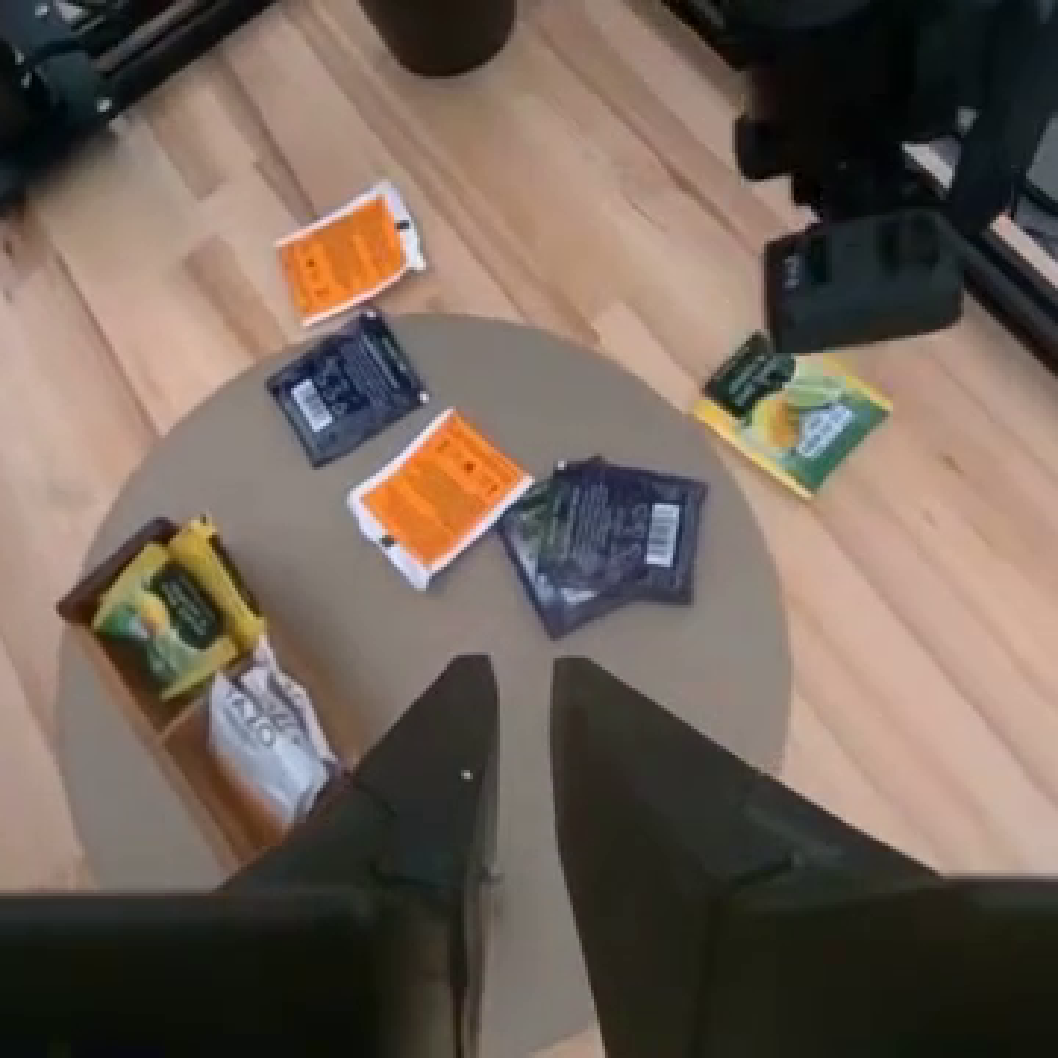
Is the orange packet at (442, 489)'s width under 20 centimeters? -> Yes.
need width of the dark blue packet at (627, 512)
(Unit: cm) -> Approximately 7.1 centimeters.
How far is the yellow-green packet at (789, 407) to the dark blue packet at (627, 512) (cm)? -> They're about 9.5 centimeters apart.
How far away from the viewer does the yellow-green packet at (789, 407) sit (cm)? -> Somewhere near 46.7 centimeters.
